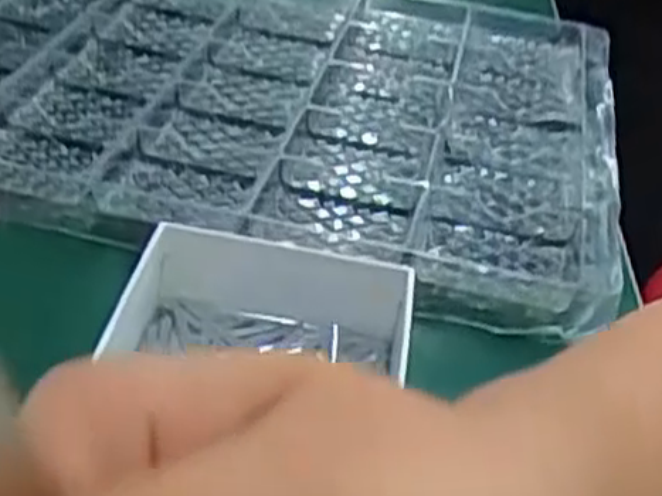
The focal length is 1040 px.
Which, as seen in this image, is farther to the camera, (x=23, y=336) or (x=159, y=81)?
(x=159, y=81)

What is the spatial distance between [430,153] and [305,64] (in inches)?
4.39

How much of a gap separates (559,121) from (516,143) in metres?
0.037

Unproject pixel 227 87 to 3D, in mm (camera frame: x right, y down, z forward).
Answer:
(-57, -88, 568)

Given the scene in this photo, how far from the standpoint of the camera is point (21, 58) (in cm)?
55.2

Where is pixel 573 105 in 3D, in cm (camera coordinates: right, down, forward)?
(13.6, -8.0, 60.1)

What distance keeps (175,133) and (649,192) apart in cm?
81.5

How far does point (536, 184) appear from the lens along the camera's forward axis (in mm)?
518

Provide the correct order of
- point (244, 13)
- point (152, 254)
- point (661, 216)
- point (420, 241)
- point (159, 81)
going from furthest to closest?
point (661, 216), point (244, 13), point (159, 81), point (420, 241), point (152, 254)

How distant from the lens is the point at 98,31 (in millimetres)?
586

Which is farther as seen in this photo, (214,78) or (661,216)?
(661,216)

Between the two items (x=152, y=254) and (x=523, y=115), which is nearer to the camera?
(x=152, y=254)

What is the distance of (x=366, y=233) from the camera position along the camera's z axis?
1.500 ft

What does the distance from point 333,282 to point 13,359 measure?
0.191 meters

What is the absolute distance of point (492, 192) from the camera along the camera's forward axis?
0.509 m

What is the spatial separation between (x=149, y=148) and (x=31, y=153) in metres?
0.056

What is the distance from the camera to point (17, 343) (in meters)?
0.503

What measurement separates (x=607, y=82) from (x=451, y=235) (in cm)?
17.8

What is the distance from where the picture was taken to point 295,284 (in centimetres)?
41.6

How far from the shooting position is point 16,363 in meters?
0.511

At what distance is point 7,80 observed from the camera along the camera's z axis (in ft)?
1.749

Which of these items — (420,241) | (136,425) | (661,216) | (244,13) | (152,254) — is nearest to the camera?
(136,425)

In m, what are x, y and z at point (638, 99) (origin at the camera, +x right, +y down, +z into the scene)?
(0.296, -0.143, 1.039)
